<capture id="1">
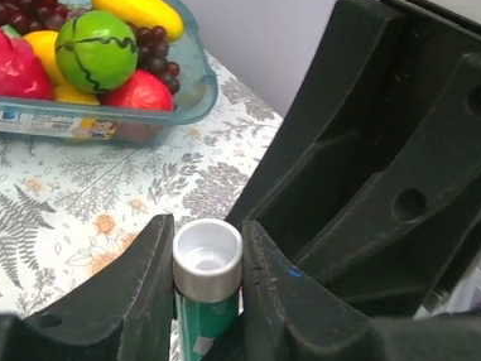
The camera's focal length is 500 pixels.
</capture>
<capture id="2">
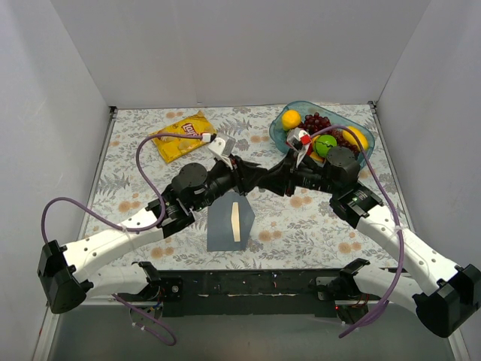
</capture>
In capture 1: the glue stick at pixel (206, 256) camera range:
0.14 metres
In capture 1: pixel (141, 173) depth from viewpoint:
0.56 metres
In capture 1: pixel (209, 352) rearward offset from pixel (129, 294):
0.06 metres
